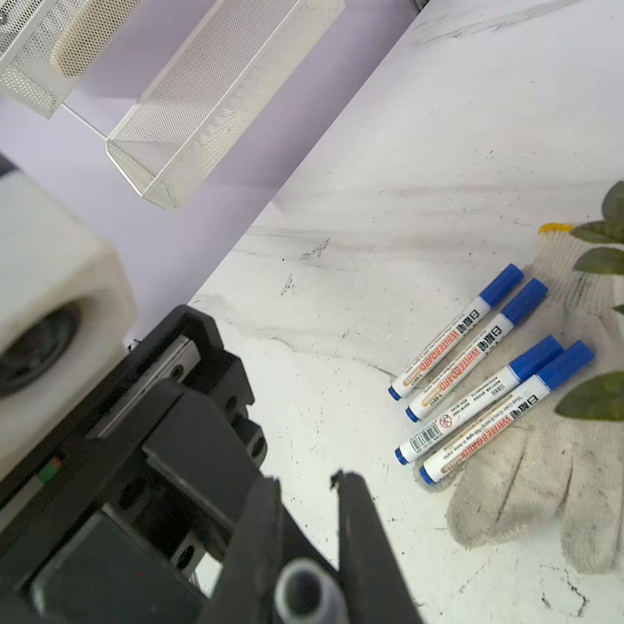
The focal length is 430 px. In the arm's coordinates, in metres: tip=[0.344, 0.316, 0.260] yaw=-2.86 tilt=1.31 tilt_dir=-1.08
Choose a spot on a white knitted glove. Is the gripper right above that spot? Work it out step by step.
White knitted glove: at (555, 457)
Going straight down, the gripper lands at: (300, 498)
Gap right in the image ≈ 0.018 m
Gap up in the image ≈ 0.069 m
Image right, in the arm's axes = (cos(yaw), sin(yaw)) = (cos(-2.86), sin(-2.86)) = (-0.961, -0.278)
Image up, in the arm's axes = (-sin(yaw), cos(yaw)) = (0.278, -0.961)
Move = gap right · image right + gap up · image up = 0.018 · (-0.961, -0.278) + 0.069 · (0.278, -0.961) = (0.002, -0.071) m
New position = tip + move = (0.344, 0.316) + (0.002, -0.071) = (0.346, 0.245) m
Distance to move = √(0.002² + (-0.071)²) = 0.071 m
Lined up (within 0.02 m)? 0.071 ≥ 0.02, so no
